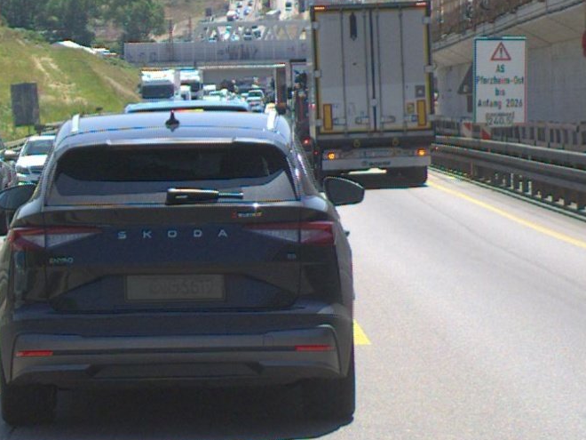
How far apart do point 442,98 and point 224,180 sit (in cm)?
5073

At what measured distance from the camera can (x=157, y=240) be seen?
47.5 feet

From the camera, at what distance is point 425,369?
1920 centimetres

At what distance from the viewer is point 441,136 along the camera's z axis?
65557 millimetres

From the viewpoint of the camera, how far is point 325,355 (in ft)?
47.3

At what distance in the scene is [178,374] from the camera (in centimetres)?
1449

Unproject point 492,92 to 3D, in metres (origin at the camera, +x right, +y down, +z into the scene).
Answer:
(4.60, -2.94, 70.44)

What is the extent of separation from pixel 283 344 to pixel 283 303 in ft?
0.76

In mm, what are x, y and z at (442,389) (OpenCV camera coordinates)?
(870, 978, 17737)

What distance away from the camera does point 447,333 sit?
73.0ft

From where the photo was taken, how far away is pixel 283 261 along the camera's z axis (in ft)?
47.6

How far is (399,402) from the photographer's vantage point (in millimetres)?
16929

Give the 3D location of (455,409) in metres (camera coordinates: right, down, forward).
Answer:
(0.88, 1.01, 16.43)

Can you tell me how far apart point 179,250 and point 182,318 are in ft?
1.06

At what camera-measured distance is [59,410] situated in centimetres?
1465

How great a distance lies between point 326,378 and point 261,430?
0.97 meters
